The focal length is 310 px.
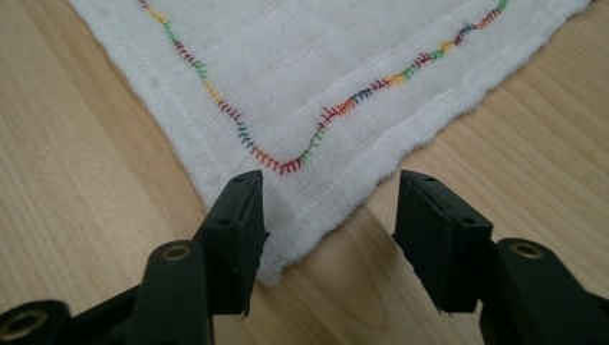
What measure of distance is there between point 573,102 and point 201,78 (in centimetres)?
17.1

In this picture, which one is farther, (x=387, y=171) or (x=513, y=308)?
(x=387, y=171)

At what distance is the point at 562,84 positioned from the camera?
0.150m

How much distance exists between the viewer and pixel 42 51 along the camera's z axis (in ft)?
0.440

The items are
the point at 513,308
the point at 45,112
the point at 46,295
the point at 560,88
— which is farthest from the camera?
the point at 560,88

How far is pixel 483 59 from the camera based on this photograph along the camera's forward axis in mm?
152

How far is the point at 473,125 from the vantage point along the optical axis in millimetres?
135

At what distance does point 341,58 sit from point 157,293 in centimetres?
12.1

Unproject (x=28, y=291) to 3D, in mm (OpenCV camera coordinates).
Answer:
(-86, 37, 97)

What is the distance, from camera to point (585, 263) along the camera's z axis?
11.4 cm

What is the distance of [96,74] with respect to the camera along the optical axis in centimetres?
13.1

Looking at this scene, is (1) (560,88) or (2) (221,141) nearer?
(2) (221,141)

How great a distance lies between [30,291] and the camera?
0.097 m

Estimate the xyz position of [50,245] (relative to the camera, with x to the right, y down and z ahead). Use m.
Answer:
(-0.084, 0.024, 0.102)

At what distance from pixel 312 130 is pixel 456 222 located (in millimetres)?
73

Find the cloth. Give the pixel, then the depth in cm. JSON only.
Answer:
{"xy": [323, 65], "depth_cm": 13.8}

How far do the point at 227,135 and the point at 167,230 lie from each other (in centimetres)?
4.2

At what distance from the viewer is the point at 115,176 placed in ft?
0.373
